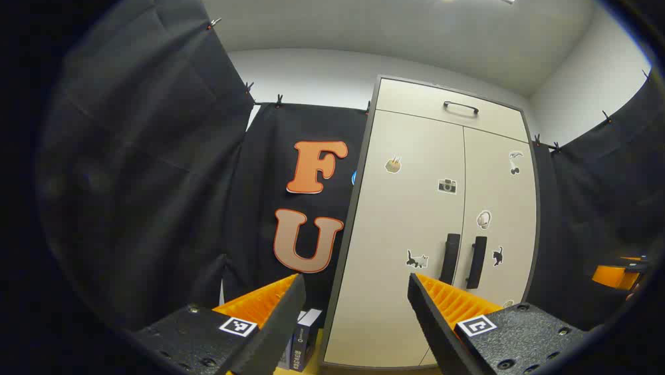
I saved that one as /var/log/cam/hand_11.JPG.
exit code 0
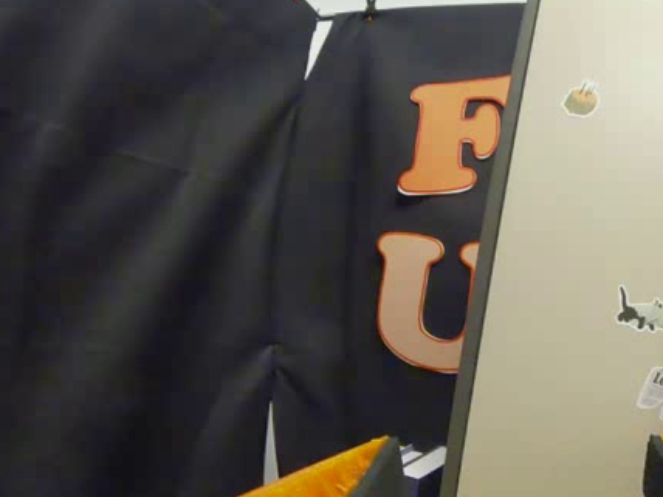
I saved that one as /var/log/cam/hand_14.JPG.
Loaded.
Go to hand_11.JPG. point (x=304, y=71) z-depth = 1911 mm.
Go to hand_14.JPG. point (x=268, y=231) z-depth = 1181 mm.
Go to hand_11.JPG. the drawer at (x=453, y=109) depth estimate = 514 mm.
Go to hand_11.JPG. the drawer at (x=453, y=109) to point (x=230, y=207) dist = 1065 mm.
